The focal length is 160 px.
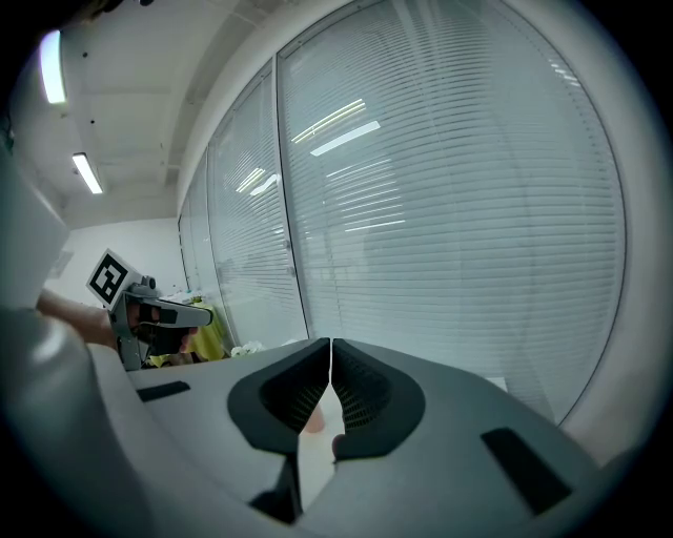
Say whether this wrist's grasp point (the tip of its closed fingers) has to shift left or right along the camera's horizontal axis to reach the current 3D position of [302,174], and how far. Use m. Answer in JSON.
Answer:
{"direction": "left", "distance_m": 0.115}

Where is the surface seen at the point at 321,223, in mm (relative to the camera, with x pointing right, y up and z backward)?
(-48, 142, -528)

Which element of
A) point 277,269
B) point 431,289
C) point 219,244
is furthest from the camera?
point 219,244

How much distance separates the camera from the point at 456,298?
331 mm

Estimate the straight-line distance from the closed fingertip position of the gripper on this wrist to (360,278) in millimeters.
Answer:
383

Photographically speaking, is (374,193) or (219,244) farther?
(219,244)

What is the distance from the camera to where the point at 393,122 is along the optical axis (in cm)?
33.2

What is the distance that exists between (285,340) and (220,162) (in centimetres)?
134.4

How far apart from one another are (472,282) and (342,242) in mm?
373

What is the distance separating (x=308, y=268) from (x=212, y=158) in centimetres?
142.2

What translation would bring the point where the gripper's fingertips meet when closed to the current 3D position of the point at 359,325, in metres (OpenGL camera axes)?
(0.086, -0.149, -0.403)

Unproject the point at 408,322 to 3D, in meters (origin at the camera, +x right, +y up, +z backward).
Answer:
(0.206, -0.162, -0.412)

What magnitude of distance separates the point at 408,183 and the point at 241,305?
1.18 m

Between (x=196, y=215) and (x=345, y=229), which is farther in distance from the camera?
(x=196, y=215)

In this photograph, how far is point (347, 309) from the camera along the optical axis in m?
0.53

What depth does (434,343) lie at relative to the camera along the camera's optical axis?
14.71 inches

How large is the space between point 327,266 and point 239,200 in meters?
0.70

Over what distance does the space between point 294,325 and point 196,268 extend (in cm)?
211.7

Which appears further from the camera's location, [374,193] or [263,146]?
[263,146]

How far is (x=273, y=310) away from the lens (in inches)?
30.11

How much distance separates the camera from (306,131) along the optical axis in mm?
488

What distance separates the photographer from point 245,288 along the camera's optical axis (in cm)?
91.1

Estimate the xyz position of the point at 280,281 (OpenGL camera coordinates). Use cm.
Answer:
(-24.6, -7.2, -68.5)

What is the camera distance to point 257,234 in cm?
73.4

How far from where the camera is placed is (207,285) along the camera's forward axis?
1516 mm

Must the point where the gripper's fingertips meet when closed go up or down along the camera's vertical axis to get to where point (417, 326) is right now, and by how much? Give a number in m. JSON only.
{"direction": "down", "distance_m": 0.118}

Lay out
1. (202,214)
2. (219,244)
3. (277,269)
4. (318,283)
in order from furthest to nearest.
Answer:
(202,214), (219,244), (277,269), (318,283)
